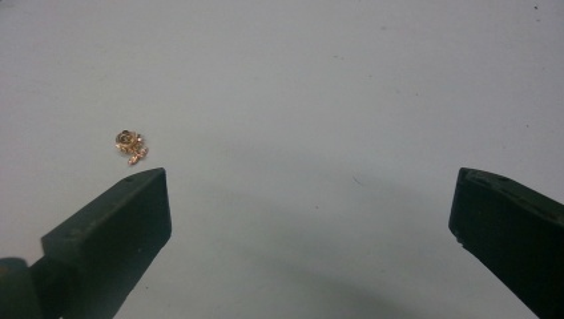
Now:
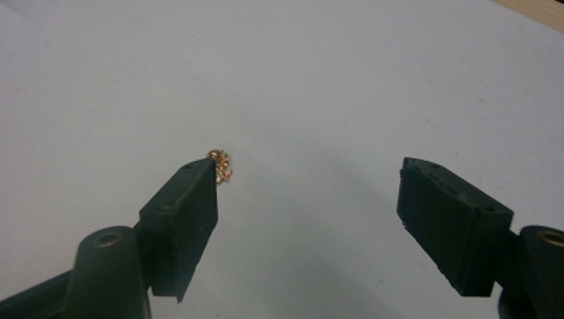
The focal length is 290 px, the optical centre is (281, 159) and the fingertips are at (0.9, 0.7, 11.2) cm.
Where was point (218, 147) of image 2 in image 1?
[130, 129]
